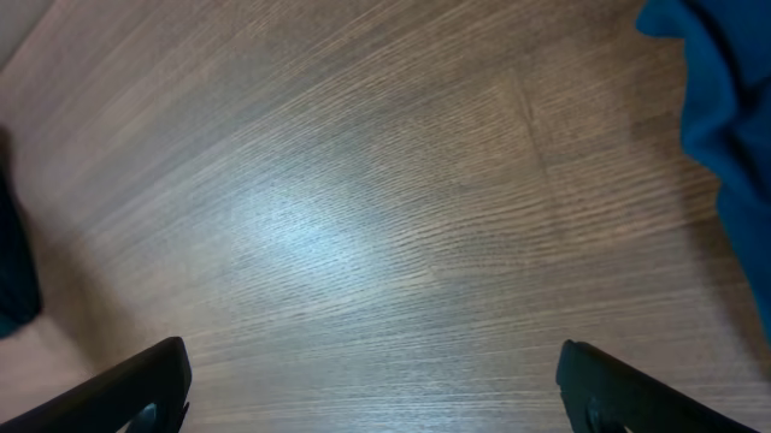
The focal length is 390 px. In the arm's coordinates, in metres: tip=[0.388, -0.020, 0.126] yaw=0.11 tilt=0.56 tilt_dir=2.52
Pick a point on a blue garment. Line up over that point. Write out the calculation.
Blue garment: at (724, 28)
Spot straight below the gripper: (488, 263)
Offset right in the picture ≈ 0.087 m
Offset up in the picture ≈ 0.096 m
Picture right, in the arm's axes = (cos(yaw), sin(yaw)) = (cos(0.11), sin(0.11)) = (0.994, 0.110)
Picture up, in the arm's axes = (-sin(yaw), cos(yaw)) = (-0.110, 0.994)
Move = offset right × picture right + offset up × picture up = 0.087 × (0.994, 0.110) + 0.096 × (-0.110, 0.994) = (0.076, 0.105) m
Goal = tip + move = (0.388, -0.020) + (0.076, 0.105) = (0.464, 0.085) m
Length of the move = √(0.076² + 0.105²) = 0.130 m
Lined up before the move (within 0.02 m)? 0.130 ≥ 0.02, so no
